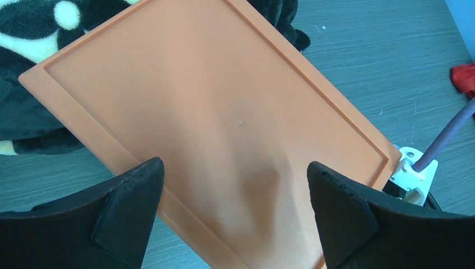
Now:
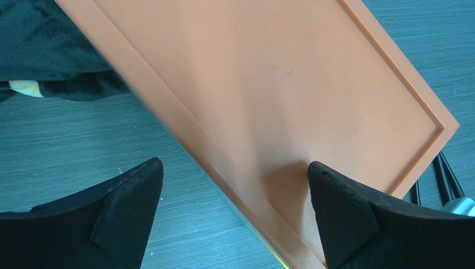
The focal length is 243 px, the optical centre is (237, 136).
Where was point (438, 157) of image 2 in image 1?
hidden
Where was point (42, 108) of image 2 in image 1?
[16, 165]
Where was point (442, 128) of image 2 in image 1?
[387, 159]
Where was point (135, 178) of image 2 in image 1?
on the gripper
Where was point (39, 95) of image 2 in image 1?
[13, 153]
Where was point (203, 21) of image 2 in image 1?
[157, 87]
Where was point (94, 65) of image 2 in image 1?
hidden
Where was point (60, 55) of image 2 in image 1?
[33, 116]
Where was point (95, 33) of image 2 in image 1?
[56, 110]
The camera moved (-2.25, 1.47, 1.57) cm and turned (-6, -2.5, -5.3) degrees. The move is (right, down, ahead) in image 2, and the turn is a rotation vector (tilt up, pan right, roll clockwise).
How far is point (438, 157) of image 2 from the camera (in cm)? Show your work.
Match in image 1: hidden, so can't triangulate
Depth by eye ≈ 43.4 cm
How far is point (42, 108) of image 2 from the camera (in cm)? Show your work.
Match in image 1: (16, 165)
Lens distortion: small
Without the rotation = (16, 165) rotated by (6, 2.5, 5.3) degrees = (35, 120)
Parallax in y = 120 − 108 = 12 px
Pixels from centre = 120 − 136 = -16 px
Depth = (focal length × move down − pixels from centre × move ahead) ÷ parallax = (243 × 1.47 − (-16) × 1.57) ÷ 12 = (357.21 − (-25.12)) ÷ 12 = 382.33 ÷ 12 = 31.9 cm
